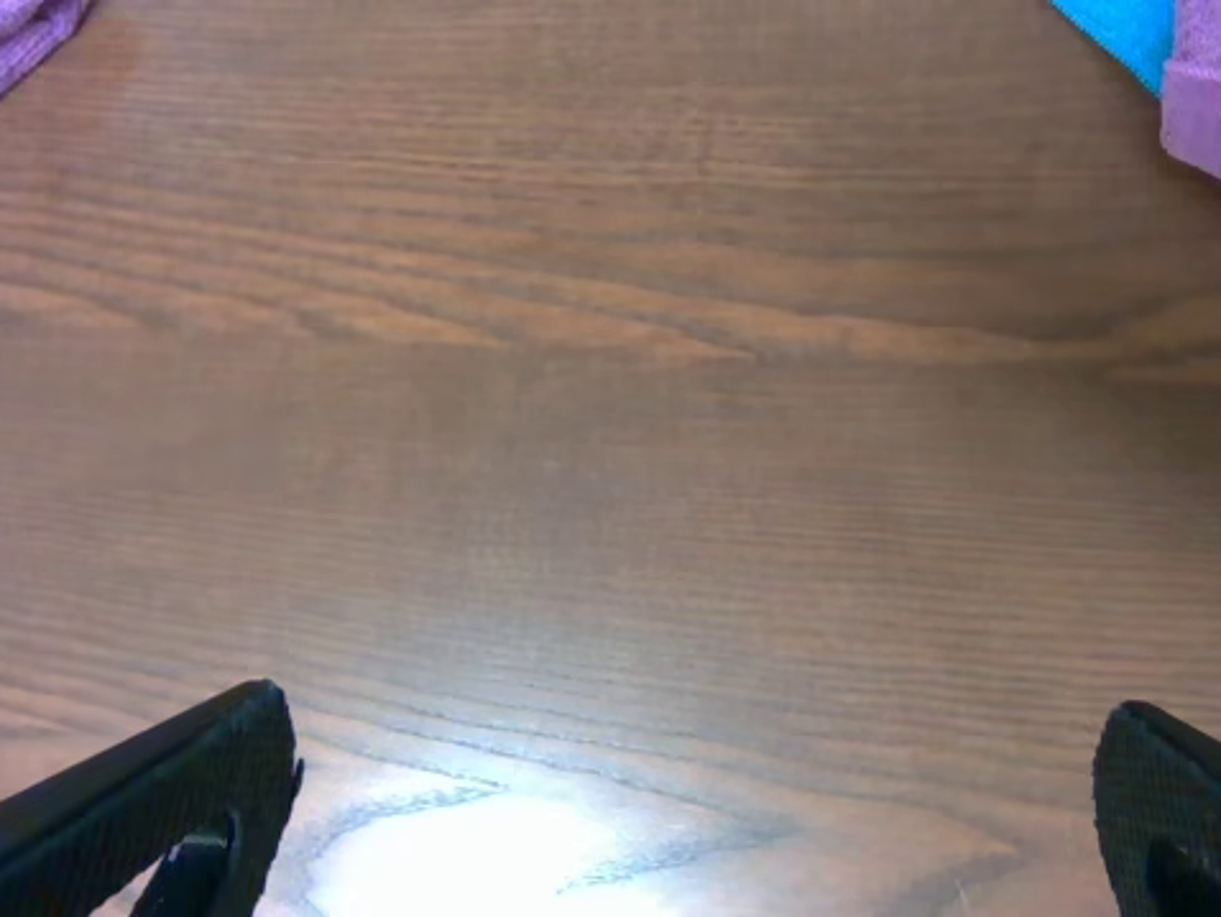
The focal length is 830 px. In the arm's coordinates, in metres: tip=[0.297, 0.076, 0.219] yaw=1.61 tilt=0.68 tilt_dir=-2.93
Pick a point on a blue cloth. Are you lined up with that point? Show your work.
Blue cloth: pixel (1143, 39)
Going straight down, the gripper lands at: (775, 690)
Error right in the image ≈ 0.159 m
Error up in the image ≈ 0.262 m
Image right, in the arm's axes = (cos(yaw), sin(yaw)) = (cos(1.61), sin(1.61)) = (-0.039, 0.999)
Image up, in the arm's axes = (-sin(yaw), cos(yaw)) = (-0.999, -0.039)
Move = error right * image right + error up * image up = 0.159 * (-0.039, 0.999) + 0.262 * (-0.999, -0.039) = (-0.268, 0.149) m
Target = tip + move = (0.297, 0.076) + (-0.268, 0.149) = (0.029, 0.225) m
Distance to move = sqrt((-0.268)^2 + 0.149^2) = 0.307 m
Lined up (within 0.02 m)? 0.307 >= 0.02, so no
